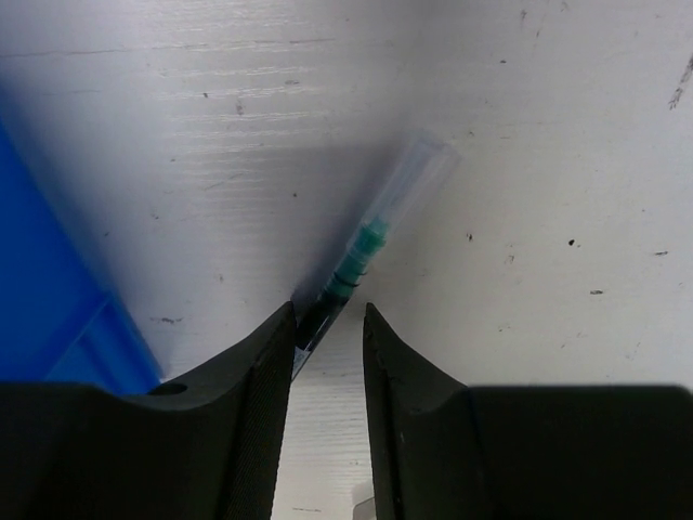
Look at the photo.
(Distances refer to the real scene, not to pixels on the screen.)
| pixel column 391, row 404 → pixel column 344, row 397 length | 11.8 centimetres |
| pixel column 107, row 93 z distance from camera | 10.7 centimetres |
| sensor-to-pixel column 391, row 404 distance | 6.6 centimetres |
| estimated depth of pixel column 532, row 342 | 15.8 centimetres |
